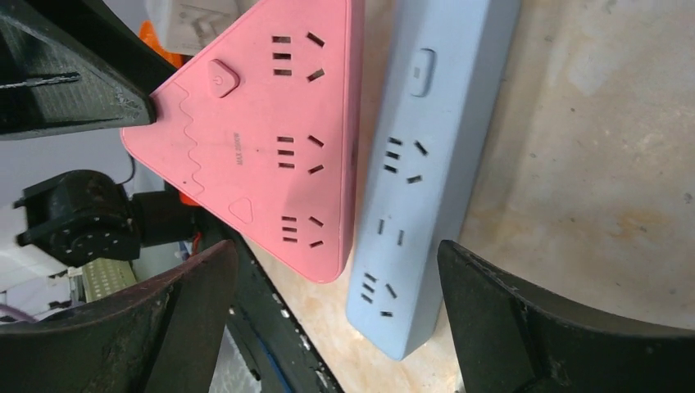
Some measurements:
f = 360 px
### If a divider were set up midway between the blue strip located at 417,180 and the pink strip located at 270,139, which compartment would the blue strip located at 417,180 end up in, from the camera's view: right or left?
Right

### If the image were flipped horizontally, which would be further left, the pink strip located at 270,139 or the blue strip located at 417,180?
The blue strip

